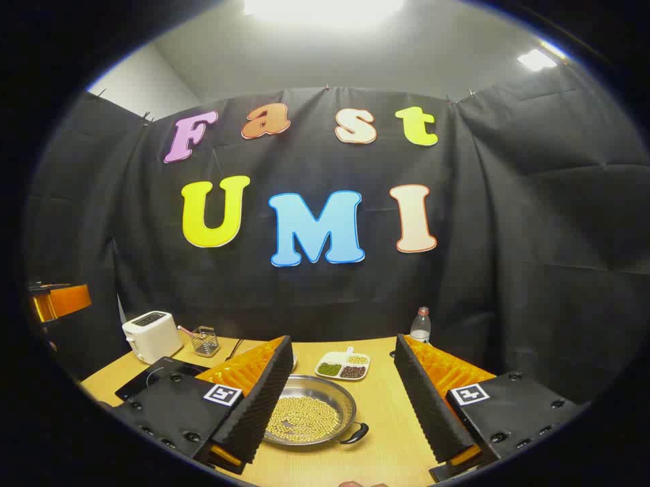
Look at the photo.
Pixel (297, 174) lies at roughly 80.7 centimeters from the camera.
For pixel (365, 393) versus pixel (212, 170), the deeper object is pixel (212, 170).
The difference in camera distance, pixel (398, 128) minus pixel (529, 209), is 25.5 centimeters.
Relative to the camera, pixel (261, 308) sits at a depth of 80.7 centimeters.
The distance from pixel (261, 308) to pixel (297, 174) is 61.3 centimeters.
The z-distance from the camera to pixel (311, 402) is 40.7 centimeters.
